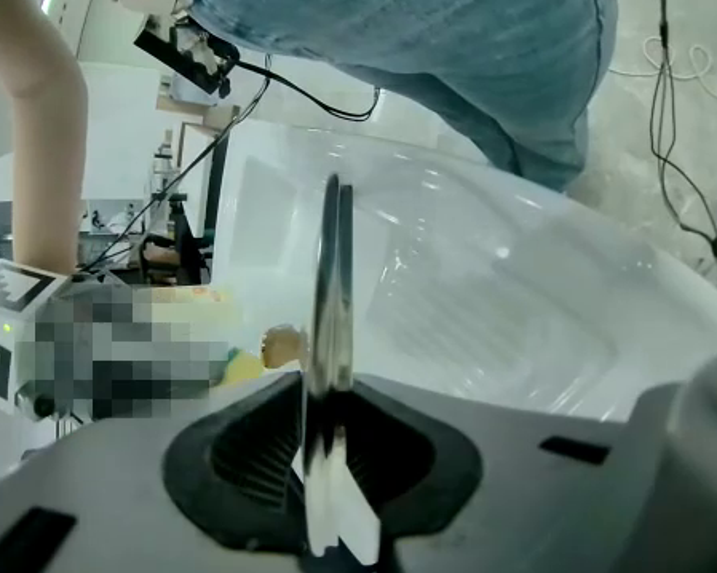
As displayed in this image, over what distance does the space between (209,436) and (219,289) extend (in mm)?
504

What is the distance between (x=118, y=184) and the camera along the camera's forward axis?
224.2 centimetres

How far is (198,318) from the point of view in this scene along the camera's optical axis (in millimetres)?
430

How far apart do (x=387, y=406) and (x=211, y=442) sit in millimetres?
53

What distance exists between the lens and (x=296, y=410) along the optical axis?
0.307 ft

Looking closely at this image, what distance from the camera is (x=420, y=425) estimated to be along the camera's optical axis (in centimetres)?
6.7

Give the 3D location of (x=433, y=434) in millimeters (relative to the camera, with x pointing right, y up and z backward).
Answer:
(21, -40, -62)

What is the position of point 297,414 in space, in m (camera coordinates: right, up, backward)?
(-0.024, -0.055, -0.095)

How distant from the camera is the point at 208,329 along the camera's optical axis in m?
0.443

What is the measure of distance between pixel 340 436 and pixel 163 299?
0.467 meters

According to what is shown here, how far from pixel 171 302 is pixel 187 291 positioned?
0.051 meters

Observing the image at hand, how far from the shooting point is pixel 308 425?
9.3 centimetres

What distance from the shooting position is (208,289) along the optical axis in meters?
0.464

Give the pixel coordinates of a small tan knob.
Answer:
[283,347]

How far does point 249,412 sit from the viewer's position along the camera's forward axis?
0.222ft
